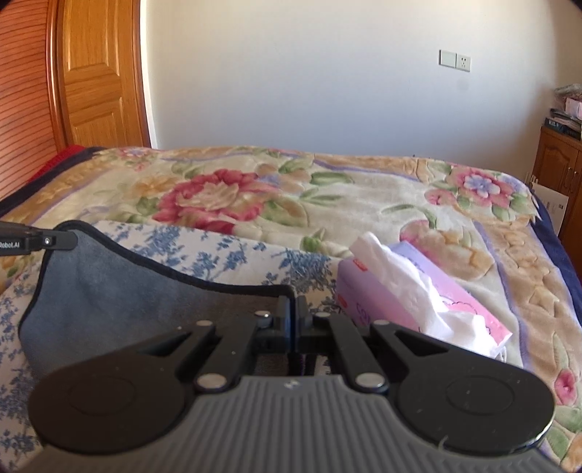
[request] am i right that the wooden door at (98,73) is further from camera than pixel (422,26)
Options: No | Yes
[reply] Yes
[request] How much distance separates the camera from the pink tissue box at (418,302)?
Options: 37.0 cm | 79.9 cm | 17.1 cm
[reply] 17.1 cm
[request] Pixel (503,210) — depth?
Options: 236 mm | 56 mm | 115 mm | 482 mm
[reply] 482 mm
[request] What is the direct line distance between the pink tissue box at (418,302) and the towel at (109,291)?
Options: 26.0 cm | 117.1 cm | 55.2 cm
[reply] 26.0 cm
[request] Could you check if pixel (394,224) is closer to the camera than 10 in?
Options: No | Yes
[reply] No
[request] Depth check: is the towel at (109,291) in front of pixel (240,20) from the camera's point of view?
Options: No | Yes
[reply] Yes
